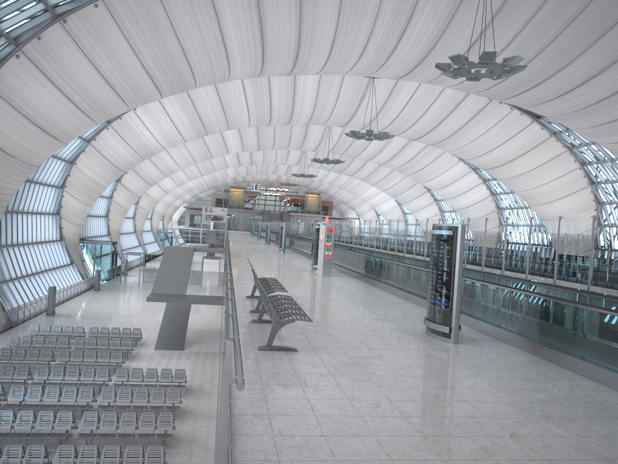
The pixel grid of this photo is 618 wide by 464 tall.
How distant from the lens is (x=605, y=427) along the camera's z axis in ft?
16.3

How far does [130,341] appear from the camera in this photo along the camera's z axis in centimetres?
2536

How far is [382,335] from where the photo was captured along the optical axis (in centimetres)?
877

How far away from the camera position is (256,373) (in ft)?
19.8

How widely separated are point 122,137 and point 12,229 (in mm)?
11997

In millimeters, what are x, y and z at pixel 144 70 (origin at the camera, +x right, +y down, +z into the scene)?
(-8617, -8459, 28042)

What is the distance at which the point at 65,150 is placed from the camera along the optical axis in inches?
1580

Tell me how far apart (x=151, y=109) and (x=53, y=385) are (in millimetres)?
29531

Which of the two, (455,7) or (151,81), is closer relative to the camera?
(455,7)

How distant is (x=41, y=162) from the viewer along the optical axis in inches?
1226

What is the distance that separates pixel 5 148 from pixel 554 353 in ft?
92.9

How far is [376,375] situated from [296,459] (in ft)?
8.40

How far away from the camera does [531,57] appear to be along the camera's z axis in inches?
1199

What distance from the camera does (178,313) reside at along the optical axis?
30.7 meters

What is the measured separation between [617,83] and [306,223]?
2274cm

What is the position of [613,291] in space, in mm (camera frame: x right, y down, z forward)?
(4937, 964, 8679)

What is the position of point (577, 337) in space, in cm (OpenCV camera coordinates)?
(360, 141, 717)

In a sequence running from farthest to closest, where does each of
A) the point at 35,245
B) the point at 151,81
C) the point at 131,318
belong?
the point at 35,245 → the point at 131,318 → the point at 151,81

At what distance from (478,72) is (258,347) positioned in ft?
70.7

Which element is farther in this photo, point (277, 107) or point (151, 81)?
point (277, 107)

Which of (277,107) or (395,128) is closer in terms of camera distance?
(277,107)

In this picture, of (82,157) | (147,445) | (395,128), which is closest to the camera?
(147,445)

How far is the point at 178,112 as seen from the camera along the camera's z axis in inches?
1743
